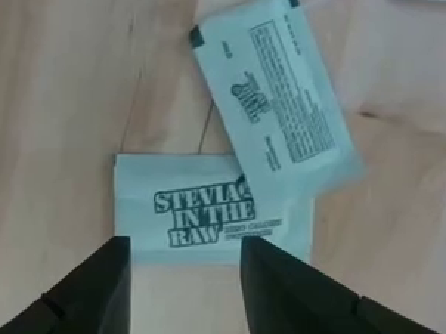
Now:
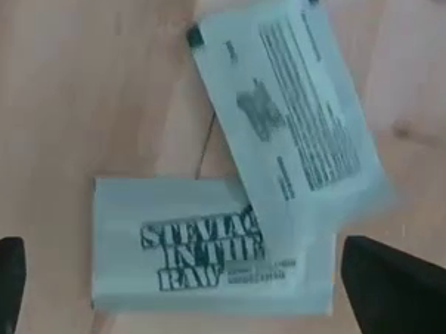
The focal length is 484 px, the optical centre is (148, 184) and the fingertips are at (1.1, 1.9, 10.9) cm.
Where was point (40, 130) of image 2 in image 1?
[67, 117]
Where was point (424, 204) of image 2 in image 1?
[386, 172]
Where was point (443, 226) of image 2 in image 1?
[402, 191]
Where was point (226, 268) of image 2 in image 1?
[224, 227]
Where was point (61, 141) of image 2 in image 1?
[85, 125]
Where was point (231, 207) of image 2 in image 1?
[228, 177]
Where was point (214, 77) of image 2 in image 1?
[212, 70]
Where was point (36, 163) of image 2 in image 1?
[64, 144]
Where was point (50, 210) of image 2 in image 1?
[78, 182]
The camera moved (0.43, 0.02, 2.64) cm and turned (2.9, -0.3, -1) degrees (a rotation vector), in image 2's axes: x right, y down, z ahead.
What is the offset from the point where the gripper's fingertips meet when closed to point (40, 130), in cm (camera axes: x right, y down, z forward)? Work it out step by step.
In image 1: (67, 117)
Lens distortion: small
Without the rotation = (67, 117) rotated by (-2.9, 0.3, 1) degrees = (71, 140)
Shift in x = 71 − 40 = 31 px
Pixels from centre = 71 − 148 = -77 px
Depth = (focal length × move right − pixels from centre × move ahead) ÷ shift = (484 × 0.43 − (-77) × 2.64) ÷ 31 = (208.12 − (-203.28)) ÷ 31 = 411.4 ÷ 31 = 13.3 cm
Right of the camera = (x − centre x) × depth ÷ focal length = (40 − 148) × 13.3 ÷ 484 = -3.0 cm
Down from the camera = (y − centre y) × depth ÷ focal length = (130 − 184) × 13.3 ÷ 484 = -1.5 cm
From the fingertips = (right, down, depth) − fingertips = (-3.0, -1.5, 13.3) − (1.1, 1.9, 10.9) = (-4.1, -3.4, 2.4) cm
Between the fingers? no
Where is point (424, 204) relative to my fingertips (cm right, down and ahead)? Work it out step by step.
In image 1: (386, 172)
Lens distortion: small
Without the rotation = (386, 172) rotated by (-2.9, 0.3, 1) degrees = (389, 201)
Shift in x = 389 − 424 = -35 px
Pixels from centre = 389 − 148 = 241 px
Depth = (focal length × move right − pixels from centre × move ahead) ÷ shift = (484 × 0.43 − 241 × 2.64) ÷ (-35) = (208.12 − 636.24) ÷ (-35) = -428.12 ÷ (-35) = 12.2 cm
Right of the camera = (x − centre x) × depth ÷ focal length = (424 − 148) × 12.2 ÷ 484 = 7.0 cm
Down from the camera = (y − centre y) × depth ÷ focal length = (204 − 184) × 12.2 ÷ 484 = 0.5 cm
From the fingertips = (right, down, depth) − fingertips = (7.0, 0.5, 12.2) − (1.1, 1.9, 10.9) = (5.9, -1.4, 1.3) cm
Between the fingers? no
